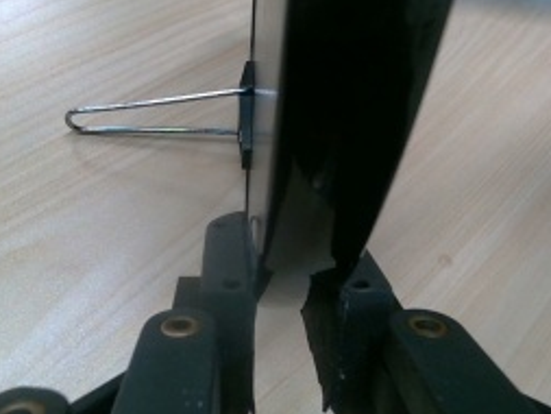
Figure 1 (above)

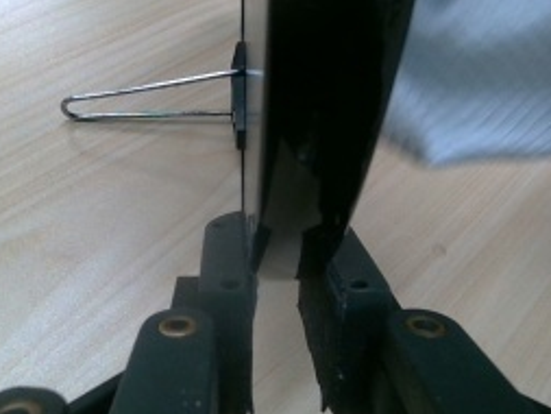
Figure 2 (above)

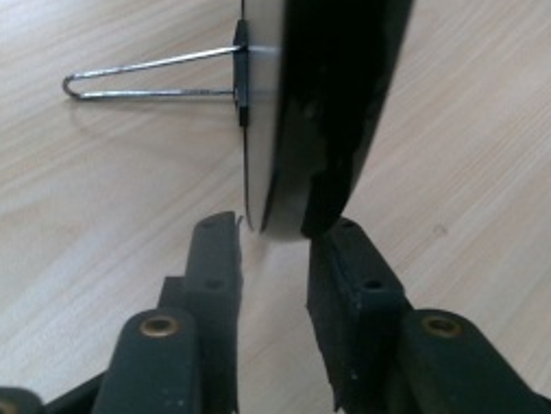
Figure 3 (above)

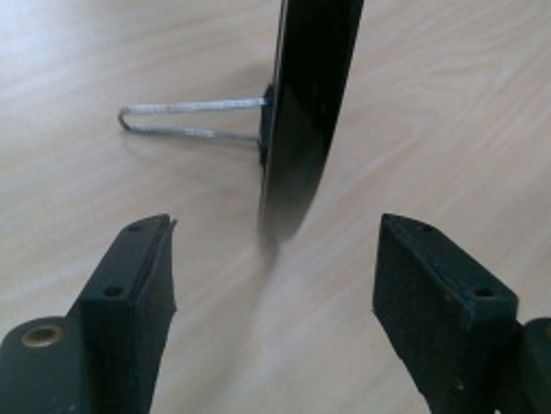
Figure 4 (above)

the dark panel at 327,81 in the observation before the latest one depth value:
5 cm.
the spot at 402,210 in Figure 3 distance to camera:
21 cm.
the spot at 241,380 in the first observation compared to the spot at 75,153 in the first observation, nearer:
The spot at 241,380 in the first observation.
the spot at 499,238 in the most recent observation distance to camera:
26 cm.
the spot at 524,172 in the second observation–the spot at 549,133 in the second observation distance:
14 cm.
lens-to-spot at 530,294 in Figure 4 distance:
24 cm.
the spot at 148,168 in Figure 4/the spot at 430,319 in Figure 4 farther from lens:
The spot at 148,168 in Figure 4.
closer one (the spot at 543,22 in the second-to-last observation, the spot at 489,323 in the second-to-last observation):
The spot at 489,323 in the second-to-last observation.
